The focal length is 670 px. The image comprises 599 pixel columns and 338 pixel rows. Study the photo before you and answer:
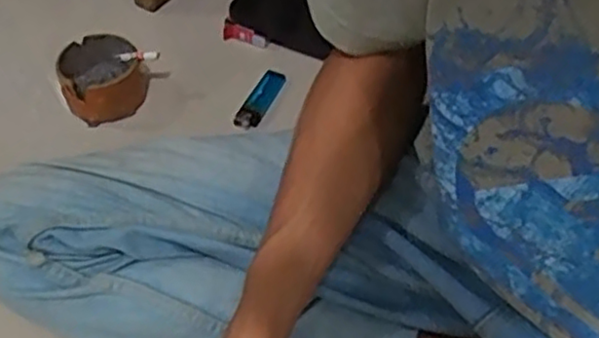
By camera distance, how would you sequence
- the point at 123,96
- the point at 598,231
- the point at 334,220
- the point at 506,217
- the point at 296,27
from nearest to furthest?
the point at 598,231, the point at 506,217, the point at 334,220, the point at 123,96, the point at 296,27

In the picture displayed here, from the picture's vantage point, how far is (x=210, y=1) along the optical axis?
82.8 centimetres

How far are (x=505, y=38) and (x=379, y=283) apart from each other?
213mm

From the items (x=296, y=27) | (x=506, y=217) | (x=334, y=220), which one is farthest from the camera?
(x=296, y=27)

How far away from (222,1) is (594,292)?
602mm

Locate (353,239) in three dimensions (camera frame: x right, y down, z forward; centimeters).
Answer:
(3.8, 5.0, 47.9)

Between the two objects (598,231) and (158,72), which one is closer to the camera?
(598,231)

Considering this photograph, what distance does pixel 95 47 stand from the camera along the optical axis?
0.696 meters

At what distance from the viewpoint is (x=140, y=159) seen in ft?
1.613

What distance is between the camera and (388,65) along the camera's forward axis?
0.460 meters

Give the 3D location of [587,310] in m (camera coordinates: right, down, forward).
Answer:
(0.151, 0.074, 0.358)

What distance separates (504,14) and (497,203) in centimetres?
11.0

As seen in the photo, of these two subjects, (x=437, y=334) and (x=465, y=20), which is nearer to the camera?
(x=465, y=20)

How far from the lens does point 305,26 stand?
2.883 ft

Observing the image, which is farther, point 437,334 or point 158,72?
point 158,72

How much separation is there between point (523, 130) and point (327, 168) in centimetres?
13.1

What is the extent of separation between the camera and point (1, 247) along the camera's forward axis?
45.6 centimetres

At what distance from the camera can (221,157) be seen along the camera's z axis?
0.500m

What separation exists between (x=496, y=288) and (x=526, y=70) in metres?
0.137

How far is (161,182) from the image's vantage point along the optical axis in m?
0.479

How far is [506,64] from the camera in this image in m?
0.349

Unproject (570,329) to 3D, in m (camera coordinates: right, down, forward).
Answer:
(0.149, 0.088, 0.377)

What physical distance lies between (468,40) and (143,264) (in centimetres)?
26.1
